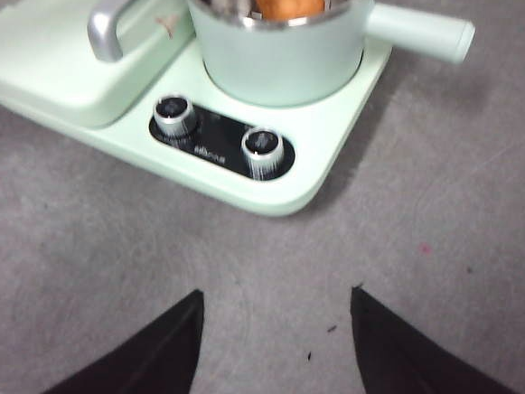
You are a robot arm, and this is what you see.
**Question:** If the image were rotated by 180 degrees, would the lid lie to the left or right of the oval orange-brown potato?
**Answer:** Right

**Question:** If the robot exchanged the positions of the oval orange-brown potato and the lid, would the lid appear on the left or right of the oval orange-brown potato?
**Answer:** Right

